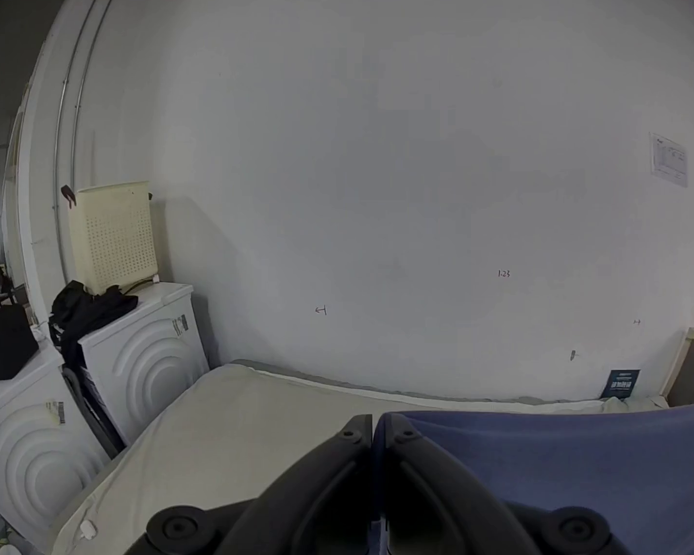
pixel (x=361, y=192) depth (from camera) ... 34.9 in
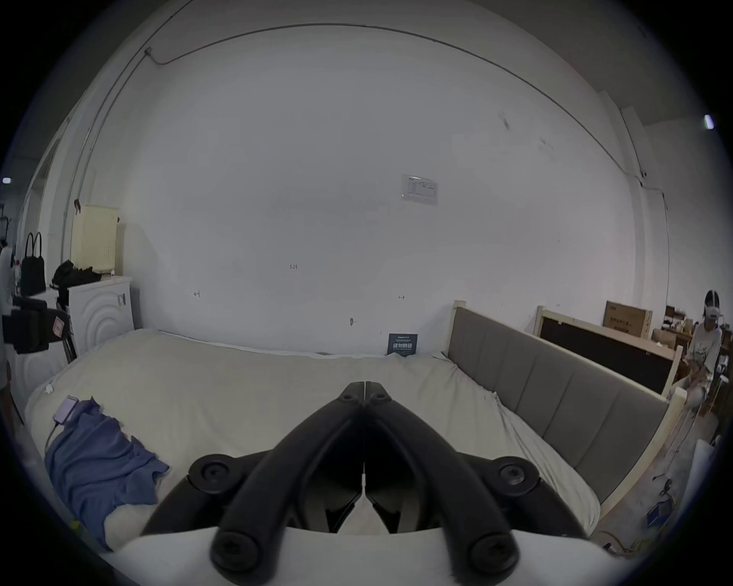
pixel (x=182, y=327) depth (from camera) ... 42.5 in
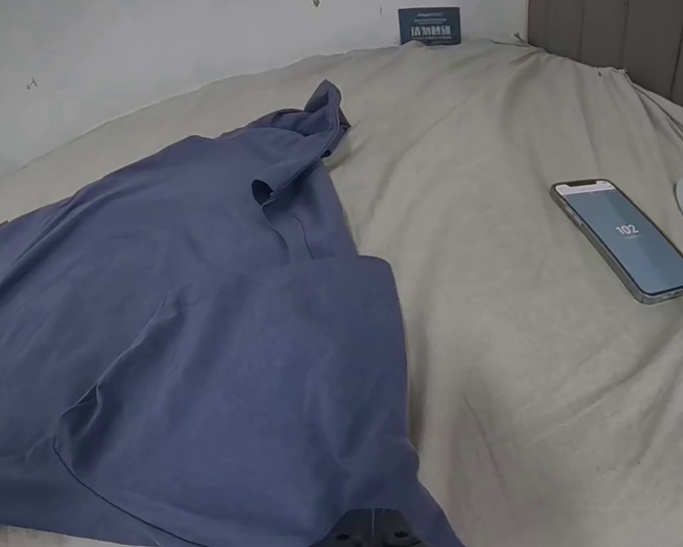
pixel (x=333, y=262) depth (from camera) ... 10.3 in
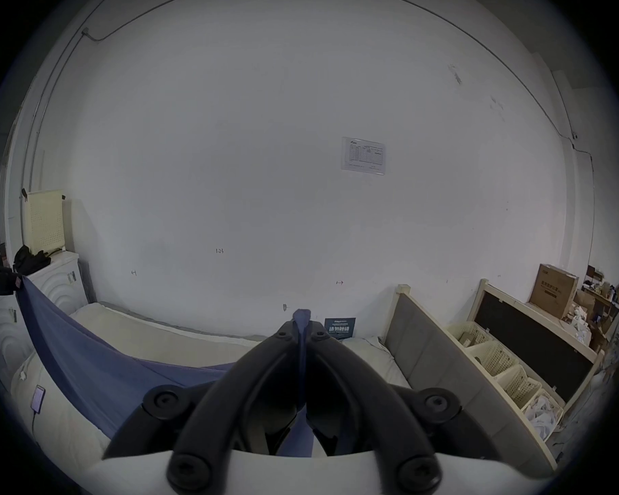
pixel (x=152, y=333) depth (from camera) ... 29.4 in
